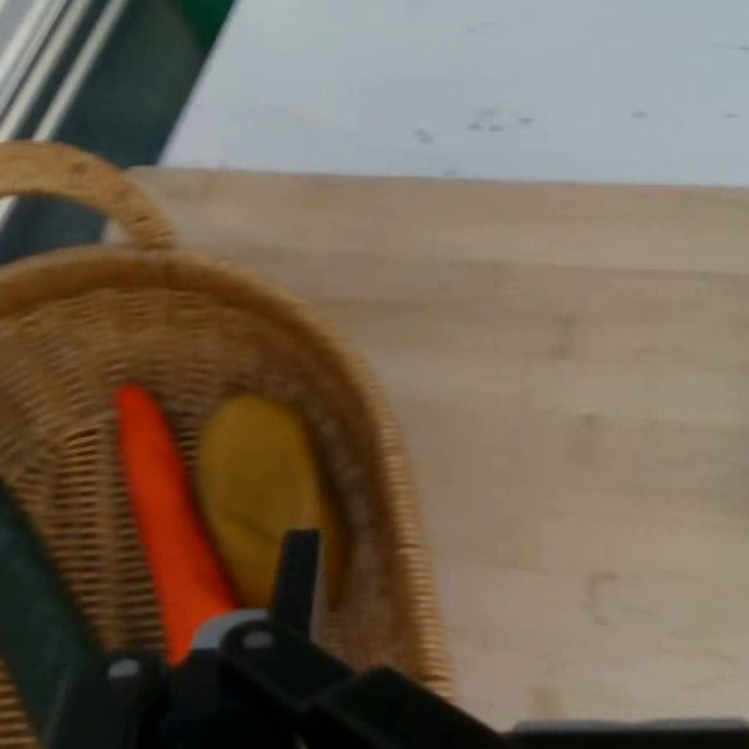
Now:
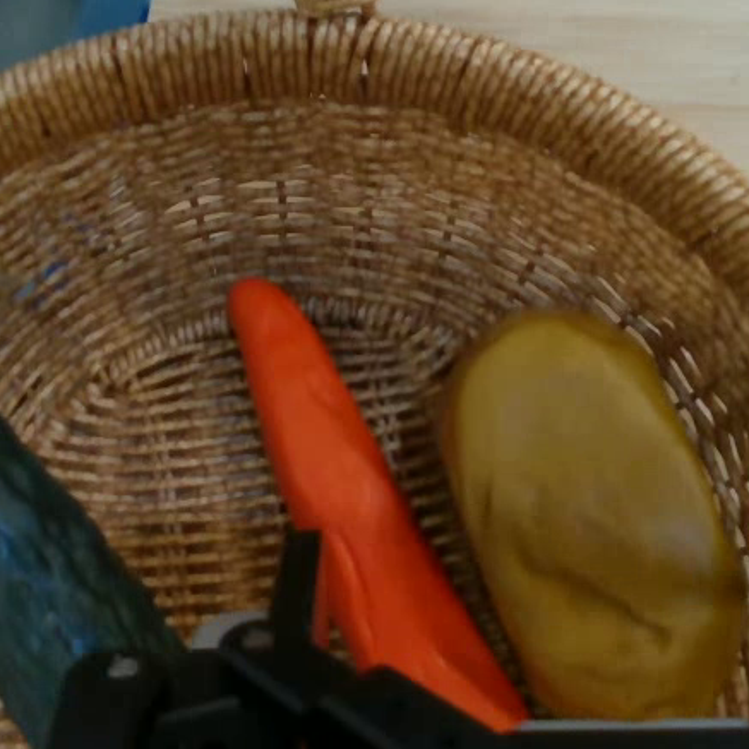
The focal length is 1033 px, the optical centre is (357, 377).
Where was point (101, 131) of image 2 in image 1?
[46, 301]
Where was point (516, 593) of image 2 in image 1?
[219, 534]
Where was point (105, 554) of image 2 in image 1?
[14, 508]
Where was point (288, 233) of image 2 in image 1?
[154, 361]
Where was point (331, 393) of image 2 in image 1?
[161, 445]
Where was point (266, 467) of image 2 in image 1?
[132, 493]
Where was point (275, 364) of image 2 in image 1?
[134, 429]
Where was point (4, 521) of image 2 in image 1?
out of view
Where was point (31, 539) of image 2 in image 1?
out of view
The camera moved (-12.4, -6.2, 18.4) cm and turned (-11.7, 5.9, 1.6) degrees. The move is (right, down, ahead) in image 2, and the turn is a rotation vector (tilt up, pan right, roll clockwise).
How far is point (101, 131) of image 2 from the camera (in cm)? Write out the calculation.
Same point in image 1: (46, 301)
Lens distortion: small
Corrected for the turn = (46, 301) rotated by (11.7, -5.9, -1.6) degrees = (-94, 86)
Shift in x = -94 - 101 = -195 px
Pixels from centre = -94 - 357 = -451 px
Depth = (focal length * move right - pixels from centre * move ahead) / shift = (1033 * (-12.4) - (-451) * 18.4) / (-195) = (-12809.2 - (-8298.4)) / (-195) = -4510.8 / (-195) = 23.1 cm
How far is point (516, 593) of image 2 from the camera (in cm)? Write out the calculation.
Same point in image 1: (219, 534)
Lens distortion: small
Corrected for the turn = (219, 534) rotated by (11.7, -5.9, -1.6) degrees = (112, 328)
Shift in x = 112 - 516 = -404 px
Pixels from centre = 112 - 357 = -245 px
Depth = (focal length * move right - pixels from centre * move ahead) / shift = (1033 * (-12.4) - (-245) * 18.4) / (-404) = (-12809.2 - (-4508)) / (-404) = -8301.2 / (-404) = 20.5 cm
